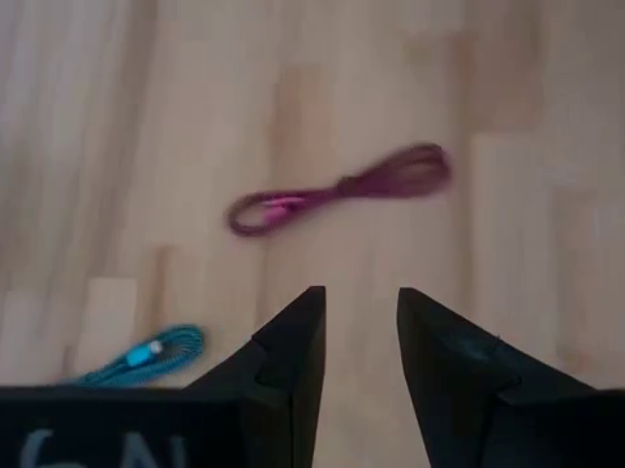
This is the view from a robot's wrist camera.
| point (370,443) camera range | 24.6 centimeters |
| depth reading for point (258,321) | 27.8 centimeters |
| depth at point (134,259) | 30.8 centimeters |
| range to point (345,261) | 27.4 centimeters |
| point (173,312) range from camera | 29.2 centimeters |
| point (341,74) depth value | 30.7 centimeters |
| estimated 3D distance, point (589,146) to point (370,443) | 22.9 centimeters |
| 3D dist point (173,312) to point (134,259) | 5.1 centimeters |
